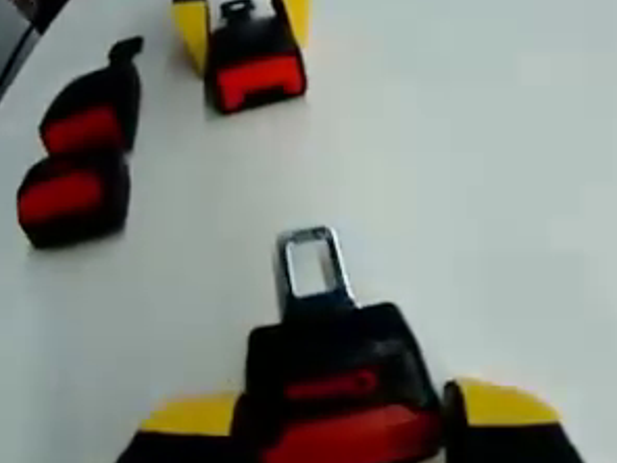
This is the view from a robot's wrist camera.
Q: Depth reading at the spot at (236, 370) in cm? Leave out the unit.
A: 13.7
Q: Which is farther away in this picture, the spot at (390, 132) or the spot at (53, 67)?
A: spot at (53, 67)
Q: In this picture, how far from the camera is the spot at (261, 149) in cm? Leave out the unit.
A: 20.6
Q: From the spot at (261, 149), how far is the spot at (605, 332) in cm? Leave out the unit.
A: 16.6
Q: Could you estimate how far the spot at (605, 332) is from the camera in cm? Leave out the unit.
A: 12.8
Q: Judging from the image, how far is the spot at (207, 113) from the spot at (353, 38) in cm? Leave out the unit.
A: 11.3
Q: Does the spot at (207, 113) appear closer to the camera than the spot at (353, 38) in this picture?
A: yes
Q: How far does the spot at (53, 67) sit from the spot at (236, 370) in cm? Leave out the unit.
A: 31.2
